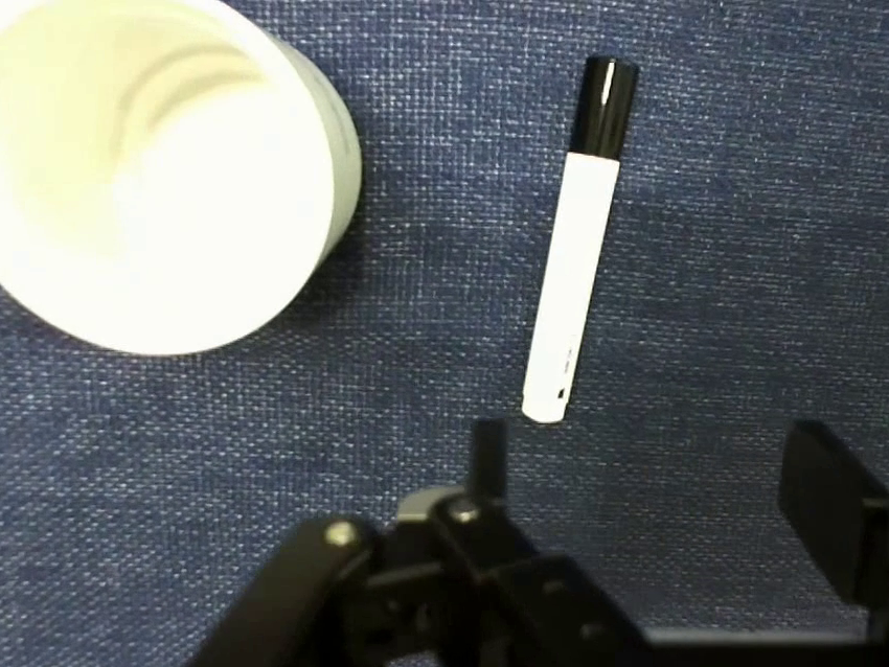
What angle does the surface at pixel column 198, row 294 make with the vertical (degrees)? Approximately 21 deg.
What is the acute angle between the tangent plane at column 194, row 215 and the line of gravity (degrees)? Approximately 88 deg.
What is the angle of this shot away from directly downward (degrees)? Approximately 15 deg.
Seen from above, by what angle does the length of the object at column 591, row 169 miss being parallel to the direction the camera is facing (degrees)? Approximately 12 deg.
